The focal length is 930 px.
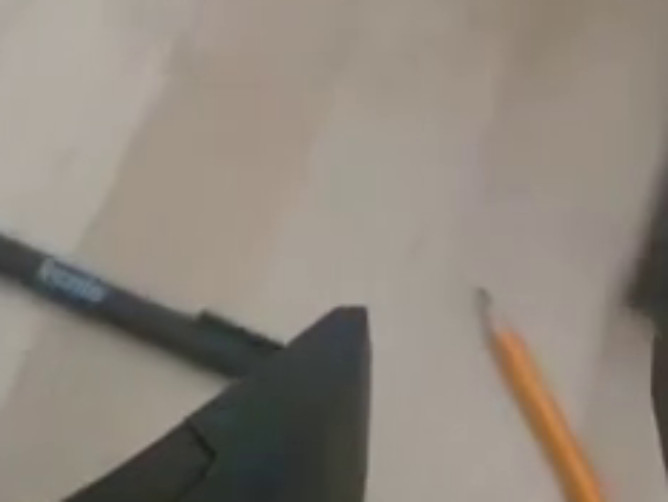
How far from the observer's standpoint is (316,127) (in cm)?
27.3

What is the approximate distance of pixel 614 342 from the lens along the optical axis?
25.3 cm

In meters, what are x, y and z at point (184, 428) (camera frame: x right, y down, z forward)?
(-0.012, 0.014, 0.076)

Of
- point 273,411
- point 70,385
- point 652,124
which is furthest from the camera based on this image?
point 652,124

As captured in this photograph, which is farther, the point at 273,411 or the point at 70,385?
the point at 70,385

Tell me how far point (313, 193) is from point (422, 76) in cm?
5.2

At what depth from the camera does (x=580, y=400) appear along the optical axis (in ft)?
0.81

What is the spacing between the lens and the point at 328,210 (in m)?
0.26

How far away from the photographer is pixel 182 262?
256 millimetres

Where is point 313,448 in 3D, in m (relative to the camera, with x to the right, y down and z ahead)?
(-0.002, 0.018, 0.084)

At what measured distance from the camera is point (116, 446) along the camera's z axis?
23.7 centimetres

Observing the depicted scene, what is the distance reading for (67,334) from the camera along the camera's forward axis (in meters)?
0.25

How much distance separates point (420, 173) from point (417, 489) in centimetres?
8.9

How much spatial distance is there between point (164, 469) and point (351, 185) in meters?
0.20

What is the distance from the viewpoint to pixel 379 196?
26.6cm

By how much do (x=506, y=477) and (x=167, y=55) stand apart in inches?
6.08

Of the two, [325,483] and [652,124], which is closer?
[325,483]

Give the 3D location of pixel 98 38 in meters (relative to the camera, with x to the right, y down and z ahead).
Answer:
(-0.069, -0.063, 0.280)

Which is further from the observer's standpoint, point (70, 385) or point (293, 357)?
point (70, 385)

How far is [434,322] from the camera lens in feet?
0.83

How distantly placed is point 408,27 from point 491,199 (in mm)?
63

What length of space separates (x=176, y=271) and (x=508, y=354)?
9.2cm

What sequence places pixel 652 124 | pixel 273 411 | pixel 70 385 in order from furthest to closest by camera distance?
pixel 652 124, pixel 70 385, pixel 273 411
